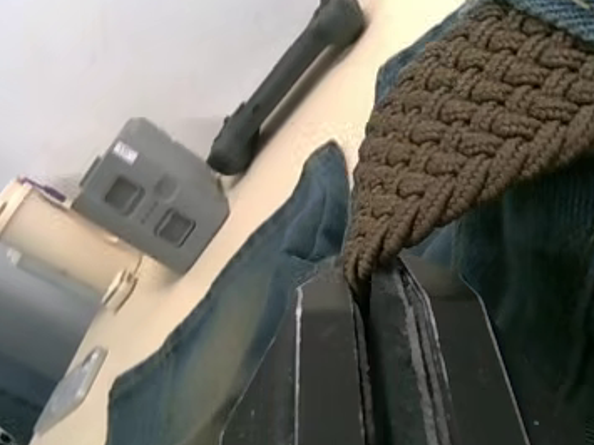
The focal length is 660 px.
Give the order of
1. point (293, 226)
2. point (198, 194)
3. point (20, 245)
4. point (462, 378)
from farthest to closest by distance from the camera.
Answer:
1. point (20, 245)
2. point (198, 194)
3. point (293, 226)
4. point (462, 378)

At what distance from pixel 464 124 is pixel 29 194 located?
2.768ft

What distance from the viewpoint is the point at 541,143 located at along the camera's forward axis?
75 mm

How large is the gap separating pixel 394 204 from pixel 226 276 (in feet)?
1.359

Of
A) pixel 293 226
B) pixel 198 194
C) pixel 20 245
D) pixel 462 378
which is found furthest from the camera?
pixel 20 245

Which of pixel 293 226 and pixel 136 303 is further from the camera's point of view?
pixel 136 303

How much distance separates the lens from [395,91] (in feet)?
0.293

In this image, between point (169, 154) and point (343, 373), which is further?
point (169, 154)

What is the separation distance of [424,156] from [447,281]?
0.016m

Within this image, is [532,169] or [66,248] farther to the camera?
[66,248]

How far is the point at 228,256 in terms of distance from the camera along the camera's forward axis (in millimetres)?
559

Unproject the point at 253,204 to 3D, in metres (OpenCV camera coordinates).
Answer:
(-0.038, -0.015, 0.582)

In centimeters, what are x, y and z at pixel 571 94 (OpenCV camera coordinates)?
(3.2, -1.5, 7.5)

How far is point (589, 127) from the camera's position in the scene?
7.3cm

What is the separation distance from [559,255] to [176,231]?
0.561 meters

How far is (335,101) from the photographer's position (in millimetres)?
550

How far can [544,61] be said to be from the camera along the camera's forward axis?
7.7cm

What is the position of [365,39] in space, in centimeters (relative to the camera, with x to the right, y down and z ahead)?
(6.0, -16.1, 58.1)

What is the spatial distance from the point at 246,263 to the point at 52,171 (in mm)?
513

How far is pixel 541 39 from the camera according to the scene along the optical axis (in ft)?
0.258

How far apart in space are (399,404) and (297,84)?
2.091ft

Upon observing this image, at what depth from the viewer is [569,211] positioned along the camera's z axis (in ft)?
0.279

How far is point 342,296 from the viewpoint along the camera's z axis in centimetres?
7.6
